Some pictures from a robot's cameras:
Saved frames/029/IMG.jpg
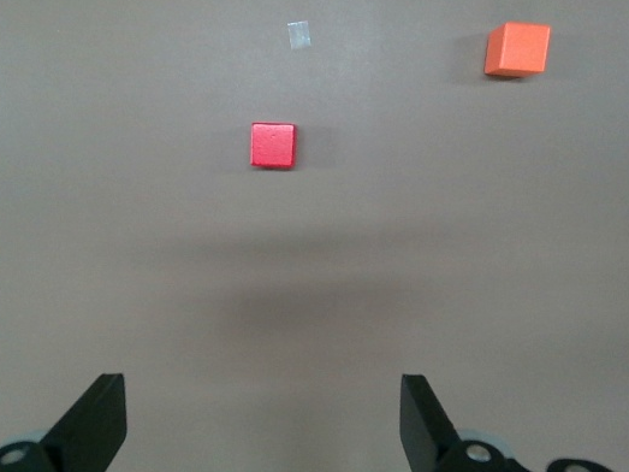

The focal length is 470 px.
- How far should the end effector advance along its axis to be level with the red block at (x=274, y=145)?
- 37.3 cm
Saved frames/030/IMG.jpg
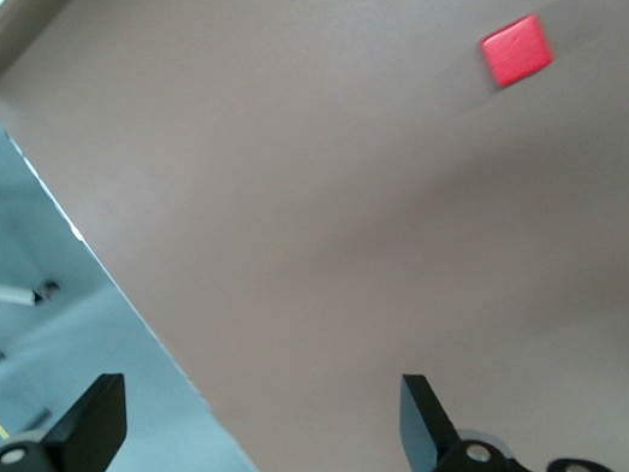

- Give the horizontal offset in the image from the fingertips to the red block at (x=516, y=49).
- Right 22.0 cm
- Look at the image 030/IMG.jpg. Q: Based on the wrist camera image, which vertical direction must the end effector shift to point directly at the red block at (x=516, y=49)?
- Up
